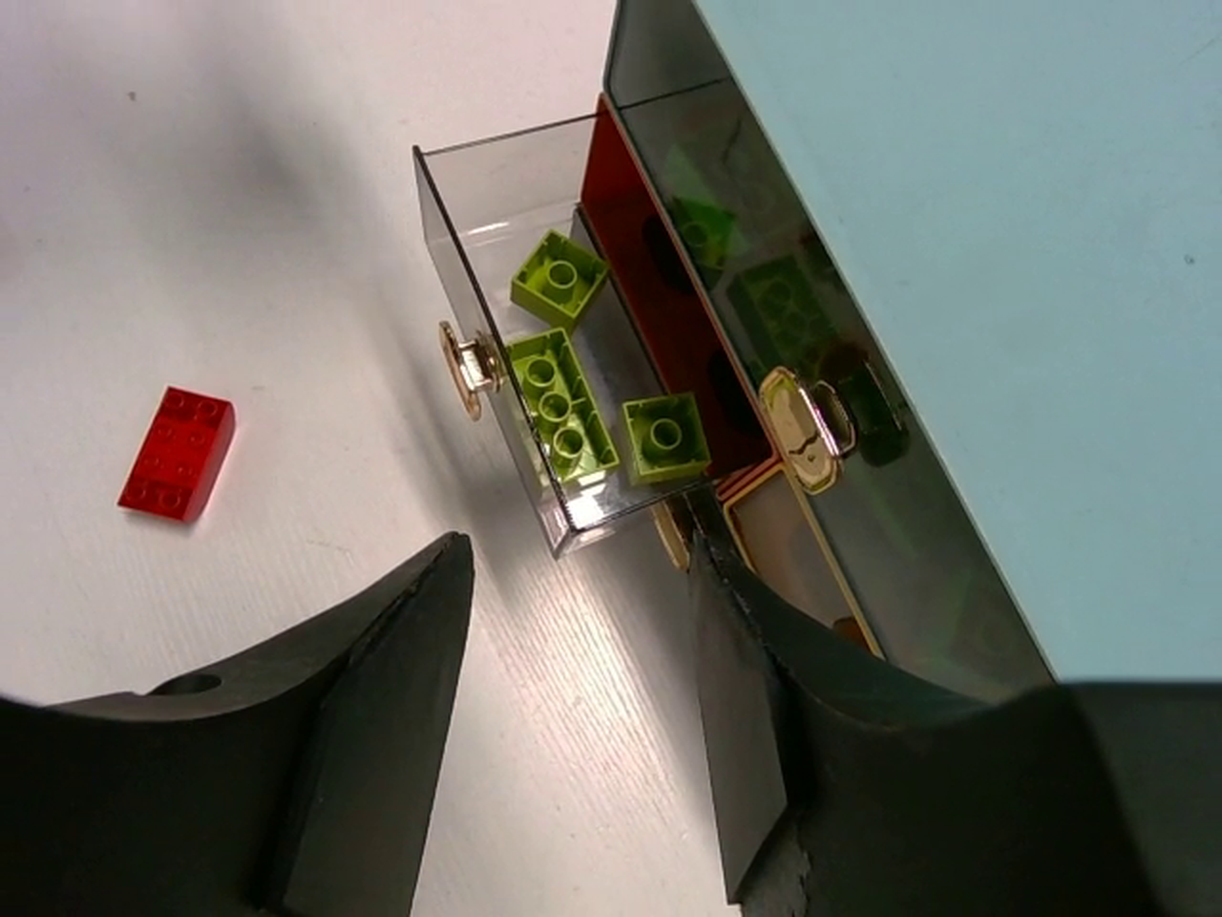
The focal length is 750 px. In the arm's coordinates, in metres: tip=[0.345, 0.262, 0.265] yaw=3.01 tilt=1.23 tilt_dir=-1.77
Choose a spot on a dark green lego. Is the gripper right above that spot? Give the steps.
Dark green lego: at (663, 428)
Spot straight below the gripper: (508, 662)
Gap right in the image ≈ 0.053 m
Gap up in the image ≈ 0.087 m
Image right, in the arm's axes = (cos(yaw), sin(yaw)) = (cos(3.01), sin(3.01)) = (-0.991, 0.131)
Image up, in the arm's axes = (-sin(yaw), cos(yaw)) = (-0.131, -0.991)
Move = gap right · image right + gap up · image up = 0.053 · (-0.991, 0.131) + 0.087 · (-0.131, -0.991) = (-0.064, -0.079) m
Goal = tip + move = (0.345, 0.262) + (-0.064, -0.079) = (0.281, 0.183) m
Length of the move = √((-0.064)² + (-0.079)²) = 0.102 m
Lined up (within 0.02 m)? 0.102 ≥ 0.02, so no
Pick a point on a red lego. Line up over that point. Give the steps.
Red lego: at (180, 459)
Spot straight below the gripper: (508, 662)
Gap right in the image ≈ -0.165 m
Gap up in the image ≈ 0.089 m
Image right, in the arm's axes = (cos(yaw), sin(yaw)) = (cos(3.01), sin(3.01)) = (-0.991, 0.131)
Image up, in the arm's axes = (-sin(yaw), cos(yaw)) = (-0.131, -0.991)
Move = gap right · image right + gap up · image up = -0.165 · (-0.991, 0.131) + 0.089 · (-0.131, -0.991) = (0.152, -0.110) m
Goal = tip + move = (0.345, 0.262) + (0.152, -0.110) = (0.497, 0.152) m
Length of the move = √(0.152² + (-0.110)²) = 0.188 m
Lined up before the move (within 0.02 m)? 0.188 ≥ 0.02, so no
